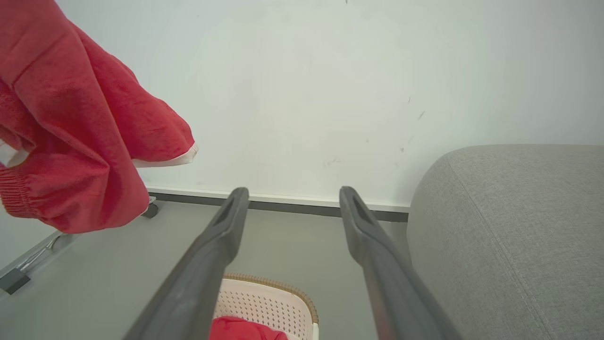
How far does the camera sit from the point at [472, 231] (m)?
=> It's about 0.296 m away.
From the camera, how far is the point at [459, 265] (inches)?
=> 11.6 in.
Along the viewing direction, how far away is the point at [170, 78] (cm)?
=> About 63.9 cm.
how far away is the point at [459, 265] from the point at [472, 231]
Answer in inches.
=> Around 1.9 in, point to point.
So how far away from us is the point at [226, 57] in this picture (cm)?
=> The point at [226, 57] sits about 57.3 cm away.
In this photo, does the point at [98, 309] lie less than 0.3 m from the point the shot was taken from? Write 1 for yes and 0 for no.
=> 0
